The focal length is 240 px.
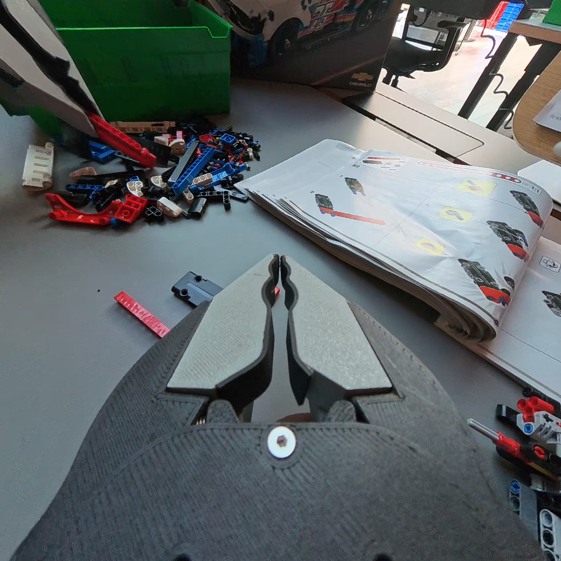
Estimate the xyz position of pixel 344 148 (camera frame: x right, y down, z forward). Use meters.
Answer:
(0.093, -0.194, 0.346)

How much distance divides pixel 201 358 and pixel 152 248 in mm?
187

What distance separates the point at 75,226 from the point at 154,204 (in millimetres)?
75

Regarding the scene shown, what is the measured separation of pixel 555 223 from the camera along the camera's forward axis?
28.5cm

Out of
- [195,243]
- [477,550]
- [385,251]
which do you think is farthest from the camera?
[195,243]

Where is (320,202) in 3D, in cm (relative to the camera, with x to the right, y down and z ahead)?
(4.4, -8.6, 25.9)

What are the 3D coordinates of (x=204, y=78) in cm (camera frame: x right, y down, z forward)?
(-11.2, -29.8, 34.6)

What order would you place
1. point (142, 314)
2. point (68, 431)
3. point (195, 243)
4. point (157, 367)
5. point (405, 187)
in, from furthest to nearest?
point (405, 187)
point (195, 243)
point (142, 314)
point (68, 431)
point (157, 367)

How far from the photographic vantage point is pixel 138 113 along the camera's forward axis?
1.134ft

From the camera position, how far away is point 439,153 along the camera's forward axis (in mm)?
377

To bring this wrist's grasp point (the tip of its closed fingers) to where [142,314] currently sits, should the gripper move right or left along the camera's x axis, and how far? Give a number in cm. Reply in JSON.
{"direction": "left", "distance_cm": 10.4}

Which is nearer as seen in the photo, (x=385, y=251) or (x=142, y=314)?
(x=142, y=314)

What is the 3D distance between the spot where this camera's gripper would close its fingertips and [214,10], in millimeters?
557

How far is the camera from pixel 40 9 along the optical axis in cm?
20.6

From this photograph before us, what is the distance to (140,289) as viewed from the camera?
19.7 cm

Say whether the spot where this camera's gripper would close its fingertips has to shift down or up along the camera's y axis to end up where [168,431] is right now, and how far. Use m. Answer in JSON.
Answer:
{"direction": "down", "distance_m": 0.049}

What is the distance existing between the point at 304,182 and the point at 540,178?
0.350m

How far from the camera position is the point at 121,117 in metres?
0.340

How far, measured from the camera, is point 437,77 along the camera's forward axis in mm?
2838

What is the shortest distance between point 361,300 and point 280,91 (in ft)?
1.584

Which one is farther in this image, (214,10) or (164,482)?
(214,10)

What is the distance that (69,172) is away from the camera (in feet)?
0.916

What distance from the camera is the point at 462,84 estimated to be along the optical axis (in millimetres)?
2768

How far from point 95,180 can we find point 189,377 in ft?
0.985

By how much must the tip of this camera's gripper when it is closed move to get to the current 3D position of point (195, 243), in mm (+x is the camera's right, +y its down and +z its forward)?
(-82, -22, 78)

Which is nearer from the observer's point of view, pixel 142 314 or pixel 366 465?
pixel 366 465

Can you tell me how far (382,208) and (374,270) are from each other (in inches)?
3.30
